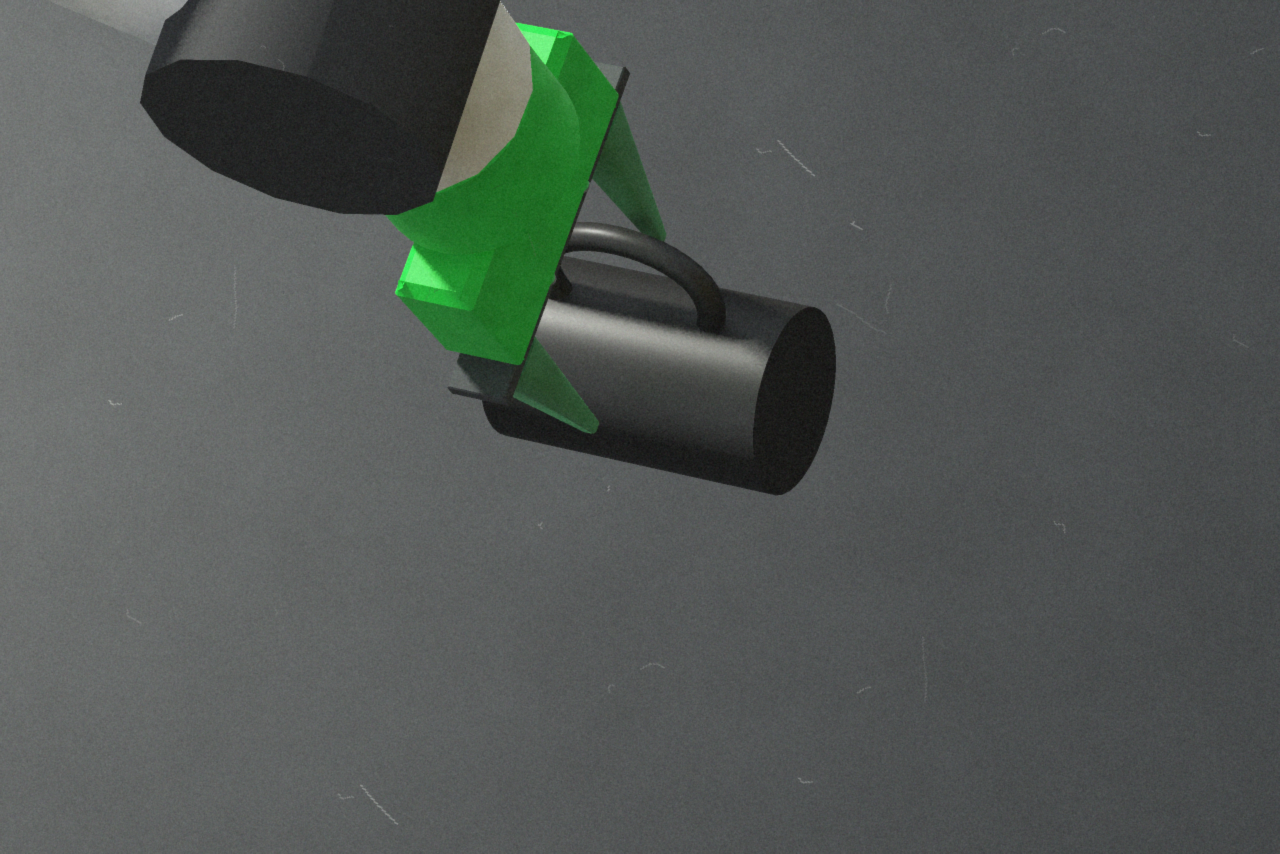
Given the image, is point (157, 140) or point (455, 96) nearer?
point (455, 96)

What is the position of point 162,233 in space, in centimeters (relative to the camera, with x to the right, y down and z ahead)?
(-19.4, -7.8, 220.2)

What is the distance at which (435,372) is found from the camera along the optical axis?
2172 mm

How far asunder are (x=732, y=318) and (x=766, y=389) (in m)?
0.029

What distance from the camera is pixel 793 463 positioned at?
73.99 inches

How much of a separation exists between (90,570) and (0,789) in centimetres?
9.6

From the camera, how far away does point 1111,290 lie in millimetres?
2172

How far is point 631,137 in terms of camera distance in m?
1.813

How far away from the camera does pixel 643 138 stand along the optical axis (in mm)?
2208

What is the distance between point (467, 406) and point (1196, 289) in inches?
11.61

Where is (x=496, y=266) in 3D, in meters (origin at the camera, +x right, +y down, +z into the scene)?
(-0.046, -0.051, 1.729)

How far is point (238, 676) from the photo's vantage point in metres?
2.125

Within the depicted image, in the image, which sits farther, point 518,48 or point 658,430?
point 658,430

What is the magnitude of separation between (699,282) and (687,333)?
0.024 m

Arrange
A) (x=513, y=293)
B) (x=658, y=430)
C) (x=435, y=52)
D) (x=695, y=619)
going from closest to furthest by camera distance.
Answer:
(x=435, y=52)
(x=513, y=293)
(x=658, y=430)
(x=695, y=619)

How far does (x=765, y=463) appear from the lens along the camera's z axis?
6.093ft

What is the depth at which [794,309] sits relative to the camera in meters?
1.859
